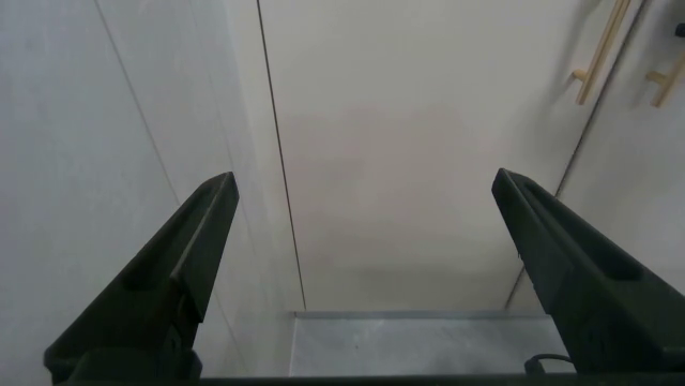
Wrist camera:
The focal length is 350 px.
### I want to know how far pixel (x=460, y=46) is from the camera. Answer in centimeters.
36.1

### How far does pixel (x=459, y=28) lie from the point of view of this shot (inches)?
13.8

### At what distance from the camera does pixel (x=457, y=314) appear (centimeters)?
72.7

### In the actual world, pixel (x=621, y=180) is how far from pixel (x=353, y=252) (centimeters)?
40.0

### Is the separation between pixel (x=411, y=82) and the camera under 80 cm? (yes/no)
yes

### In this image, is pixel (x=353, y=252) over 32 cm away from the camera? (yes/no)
yes

